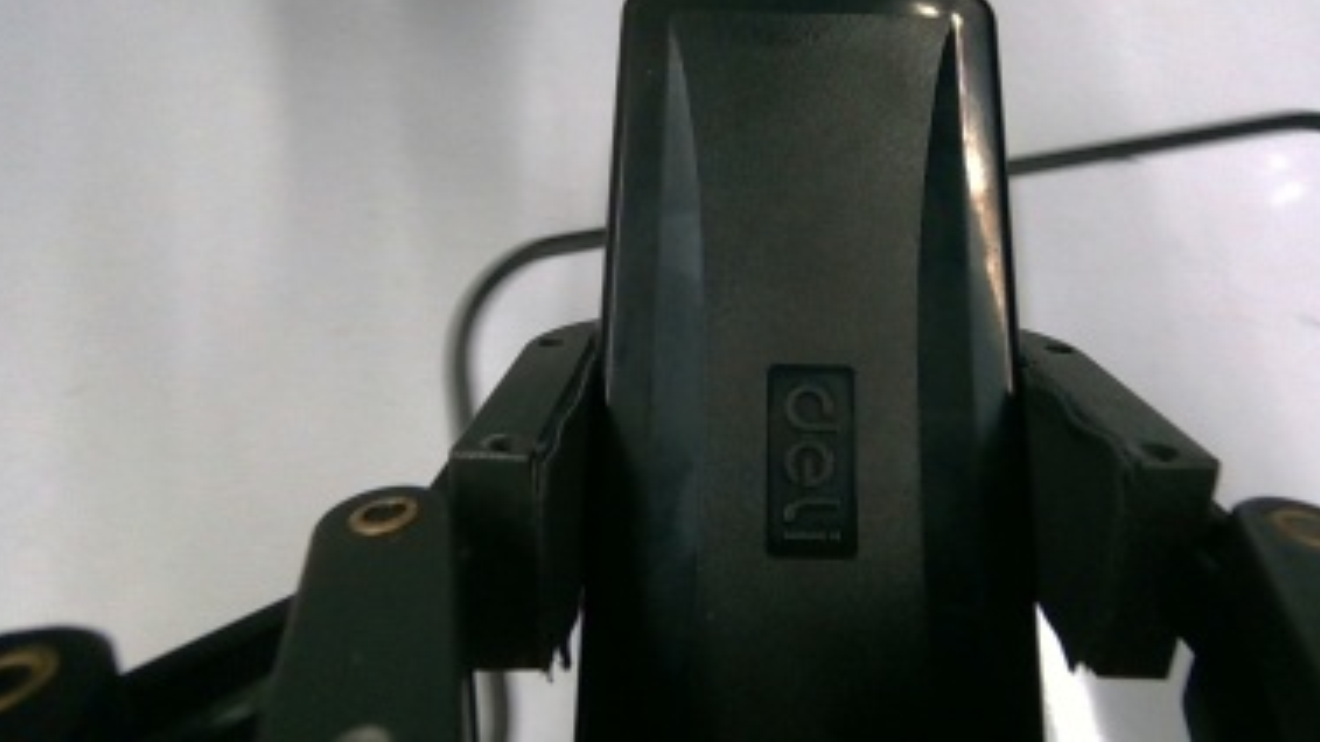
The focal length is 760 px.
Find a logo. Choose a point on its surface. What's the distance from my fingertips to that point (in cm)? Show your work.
Where the fingertips would meet: at (776, 365), depth ~ 11.2 cm
Logo: at (814, 428), depth ~ 7.7 cm
Forward = object depth - fingertip depth = 7.7 - 11.2 = -3.5 cm
Right of the fingertips ~ 0.1 cm
Down from the fingertips ~ 0.4 cm
Straight-line distance = sqrt(forward**2 + right**2 + down**2) = sqrt((-3.5)**2 + 0.1**2 + 0.4**2) = 3.5 cm
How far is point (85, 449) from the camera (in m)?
0.116
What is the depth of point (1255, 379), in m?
0.121
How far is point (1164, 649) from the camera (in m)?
0.065
